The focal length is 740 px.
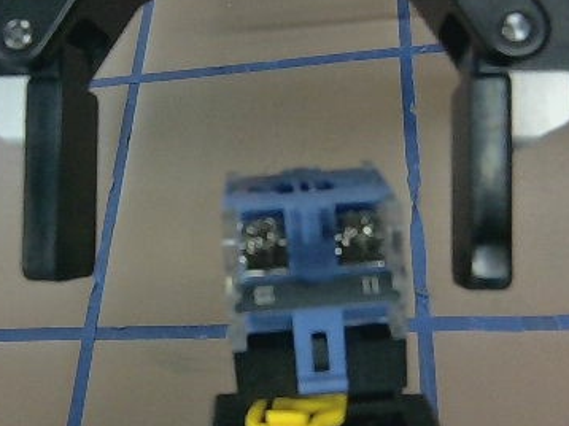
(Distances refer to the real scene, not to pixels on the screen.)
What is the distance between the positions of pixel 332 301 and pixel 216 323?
418mm

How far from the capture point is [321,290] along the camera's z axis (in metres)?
0.12

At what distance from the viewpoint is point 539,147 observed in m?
0.55

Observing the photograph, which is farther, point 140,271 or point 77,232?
point 140,271

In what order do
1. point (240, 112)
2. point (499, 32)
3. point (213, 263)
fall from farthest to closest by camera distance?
1. point (240, 112)
2. point (213, 263)
3. point (499, 32)

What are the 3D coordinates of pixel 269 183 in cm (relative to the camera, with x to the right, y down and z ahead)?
(-0.3, -0.5, 13.1)

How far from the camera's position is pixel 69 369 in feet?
1.74

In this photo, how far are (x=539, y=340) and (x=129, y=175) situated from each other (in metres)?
0.34

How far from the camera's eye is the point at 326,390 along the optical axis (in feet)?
0.38

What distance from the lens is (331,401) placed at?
0.12 metres

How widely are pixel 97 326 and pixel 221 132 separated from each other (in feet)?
0.60

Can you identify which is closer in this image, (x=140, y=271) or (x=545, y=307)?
(x=545, y=307)

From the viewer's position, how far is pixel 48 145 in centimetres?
13.4

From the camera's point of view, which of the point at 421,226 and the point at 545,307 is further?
the point at 421,226

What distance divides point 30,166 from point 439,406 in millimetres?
389

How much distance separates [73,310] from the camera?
1.811 ft

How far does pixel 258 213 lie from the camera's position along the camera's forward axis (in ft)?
0.41

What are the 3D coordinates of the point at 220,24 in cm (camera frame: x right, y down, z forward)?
(-5.9, -17.3, 66.5)

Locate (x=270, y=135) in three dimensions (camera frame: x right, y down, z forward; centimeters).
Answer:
(-1.1, -6.3, 59.5)

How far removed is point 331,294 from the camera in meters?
0.12

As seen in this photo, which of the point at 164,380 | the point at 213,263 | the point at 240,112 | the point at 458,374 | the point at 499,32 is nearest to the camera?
the point at 499,32

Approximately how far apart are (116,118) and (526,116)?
0.54 m

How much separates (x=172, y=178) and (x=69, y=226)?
457 millimetres
